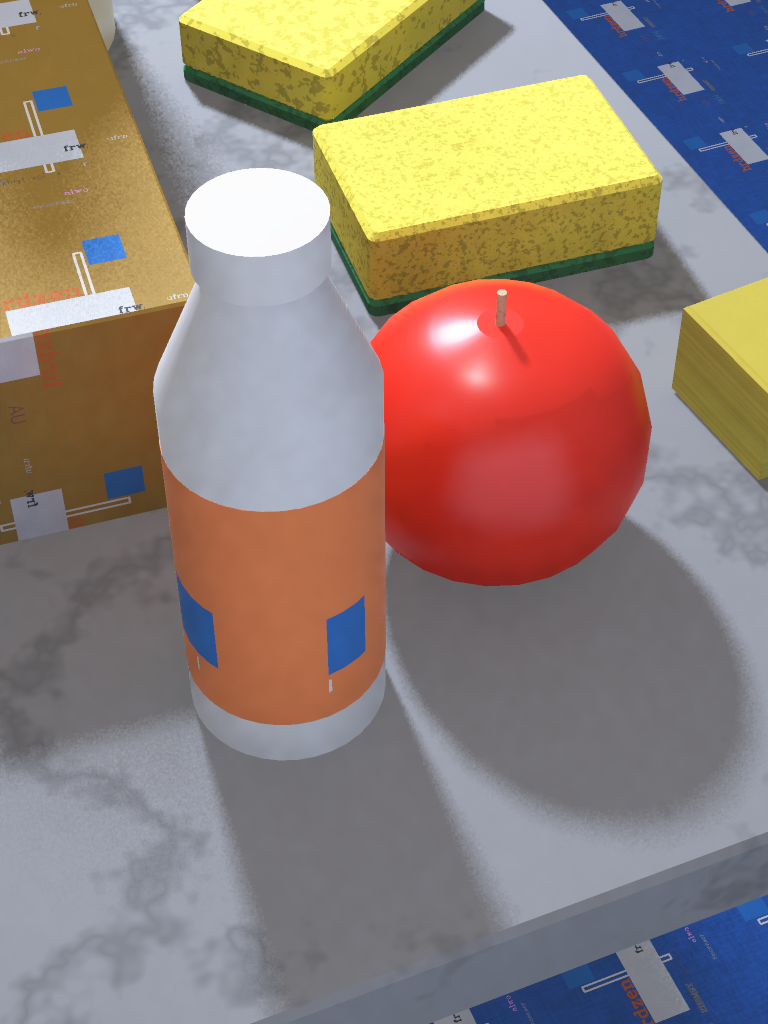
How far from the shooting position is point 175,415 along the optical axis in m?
0.403

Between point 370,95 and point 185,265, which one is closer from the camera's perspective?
point 185,265

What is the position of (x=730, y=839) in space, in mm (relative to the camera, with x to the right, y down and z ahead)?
(86, 81, 458)

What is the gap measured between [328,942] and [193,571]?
3.69 inches

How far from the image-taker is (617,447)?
47.4cm

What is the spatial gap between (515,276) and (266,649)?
0.206 metres

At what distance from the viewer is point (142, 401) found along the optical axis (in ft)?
1.659

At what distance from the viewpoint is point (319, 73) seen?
0.648 metres

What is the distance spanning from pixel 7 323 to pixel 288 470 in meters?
0.118

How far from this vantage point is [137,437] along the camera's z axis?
51.4cm

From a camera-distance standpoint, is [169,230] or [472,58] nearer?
[169,230]

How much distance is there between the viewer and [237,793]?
1.537ft

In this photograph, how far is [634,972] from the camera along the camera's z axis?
1478mm

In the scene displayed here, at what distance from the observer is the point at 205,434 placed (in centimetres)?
39.9

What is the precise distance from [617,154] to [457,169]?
5.3cm

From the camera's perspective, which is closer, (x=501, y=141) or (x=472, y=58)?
(x=501, y=141)

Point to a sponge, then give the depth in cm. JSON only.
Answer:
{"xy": [485, 191], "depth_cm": 58.8}

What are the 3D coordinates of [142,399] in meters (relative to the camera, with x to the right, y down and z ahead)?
(-0.066, -0.031, 0.505)
